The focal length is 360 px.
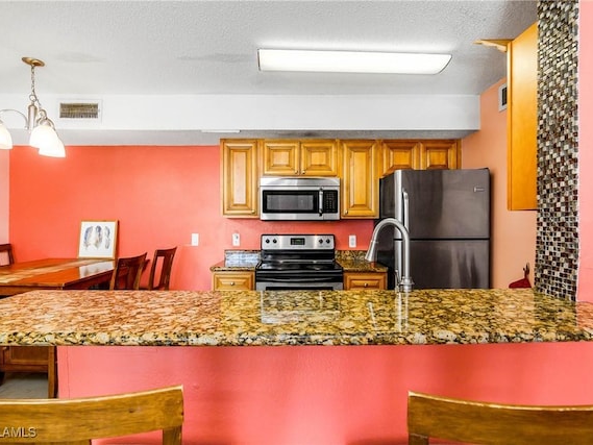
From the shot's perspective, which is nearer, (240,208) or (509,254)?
(509,254)

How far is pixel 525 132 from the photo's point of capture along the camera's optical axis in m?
1.45

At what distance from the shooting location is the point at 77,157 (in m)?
3.91

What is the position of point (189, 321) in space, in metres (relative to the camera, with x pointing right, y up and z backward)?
(-0.28, -0.26, -0.94)

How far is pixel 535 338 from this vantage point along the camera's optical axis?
85 centimetres

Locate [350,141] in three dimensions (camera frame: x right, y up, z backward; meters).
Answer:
(0.51, 0.77, -3.45)

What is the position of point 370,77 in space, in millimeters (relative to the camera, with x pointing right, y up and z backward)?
(549, 1075, -2701)

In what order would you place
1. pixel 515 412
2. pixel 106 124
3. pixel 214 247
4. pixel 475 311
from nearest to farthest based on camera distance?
1. pixel 515 412
2. pixel 475 311
3. pixel 106 124
4. pixel 214 247

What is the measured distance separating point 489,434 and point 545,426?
85 millimetres

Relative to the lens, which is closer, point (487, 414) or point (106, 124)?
point (487, 414)

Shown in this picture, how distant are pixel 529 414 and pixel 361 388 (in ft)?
1.91

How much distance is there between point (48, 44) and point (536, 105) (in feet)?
8.68

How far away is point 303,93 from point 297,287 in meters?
1.63

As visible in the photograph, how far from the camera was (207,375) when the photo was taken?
3.61 ft

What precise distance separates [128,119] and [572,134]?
10.1ft

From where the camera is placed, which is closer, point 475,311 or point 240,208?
point 475,311

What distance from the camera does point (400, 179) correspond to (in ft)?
9.17

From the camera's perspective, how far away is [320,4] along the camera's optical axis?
72.4 inches

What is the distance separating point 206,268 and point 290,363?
295 cm

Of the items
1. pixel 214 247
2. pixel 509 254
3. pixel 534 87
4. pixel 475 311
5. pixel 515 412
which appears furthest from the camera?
pixel 214 247

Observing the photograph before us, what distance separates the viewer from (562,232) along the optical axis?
3.92 ft

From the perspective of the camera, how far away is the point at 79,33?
2107 mm

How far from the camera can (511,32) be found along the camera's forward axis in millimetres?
2079
